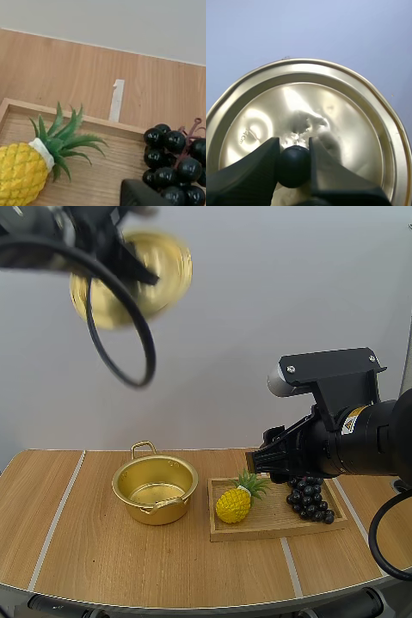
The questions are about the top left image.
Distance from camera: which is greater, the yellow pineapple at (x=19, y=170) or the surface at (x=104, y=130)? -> the surface at (x=104, y=130)
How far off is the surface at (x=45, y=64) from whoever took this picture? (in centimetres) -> 50.0cm
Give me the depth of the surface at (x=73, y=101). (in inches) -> 18.2in
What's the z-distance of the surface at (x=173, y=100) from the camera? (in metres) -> 0.486m
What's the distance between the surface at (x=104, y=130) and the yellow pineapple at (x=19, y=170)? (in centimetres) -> 13.1cm
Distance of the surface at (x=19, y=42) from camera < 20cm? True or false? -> false
